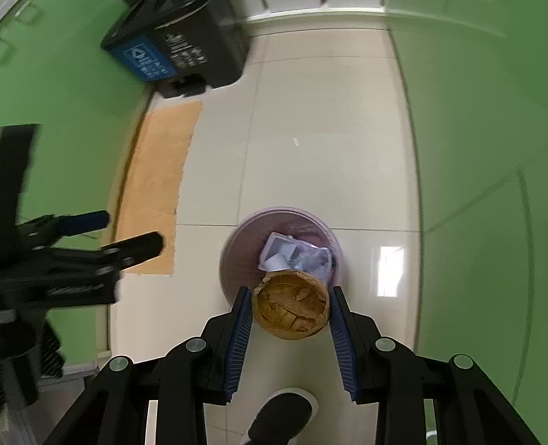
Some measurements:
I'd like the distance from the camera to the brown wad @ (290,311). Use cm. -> About 11.9 cm from the camera.
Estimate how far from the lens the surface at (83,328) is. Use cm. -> Roughly 63.7 cm from the viewpoint.
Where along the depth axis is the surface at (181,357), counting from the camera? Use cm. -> I'd estimate 6.8 cm.
